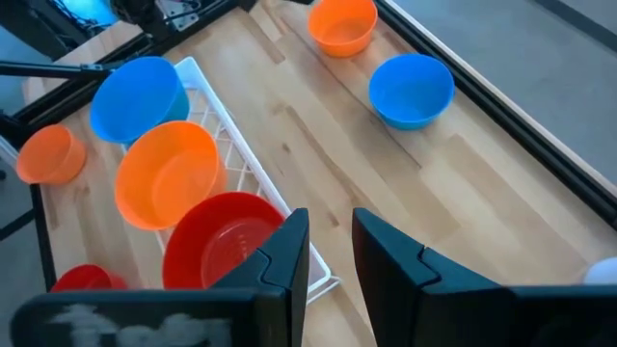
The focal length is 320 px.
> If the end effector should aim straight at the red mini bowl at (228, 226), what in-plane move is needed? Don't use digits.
Left four inches / down four inches.
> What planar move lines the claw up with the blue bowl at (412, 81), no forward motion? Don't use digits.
Right six inches / up one inch.
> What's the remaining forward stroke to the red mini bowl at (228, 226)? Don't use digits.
Seven inches.
